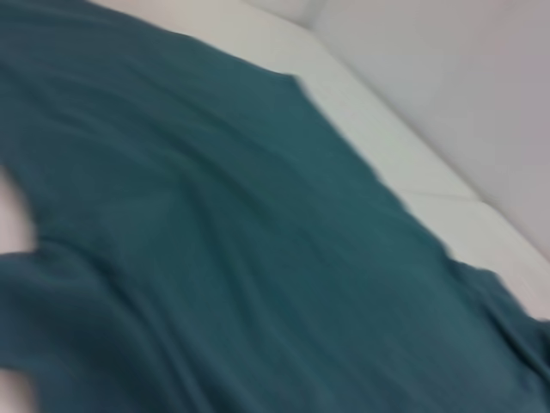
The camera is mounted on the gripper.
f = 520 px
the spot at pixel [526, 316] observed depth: 0.609m
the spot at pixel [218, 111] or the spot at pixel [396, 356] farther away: the spot at pixel [218, 111]
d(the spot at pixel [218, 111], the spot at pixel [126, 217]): 0.268m
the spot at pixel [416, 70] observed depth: 1.063m
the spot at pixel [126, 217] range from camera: 0.384m
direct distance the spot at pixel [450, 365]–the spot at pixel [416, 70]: 0.742m
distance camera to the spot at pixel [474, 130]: 0.975m
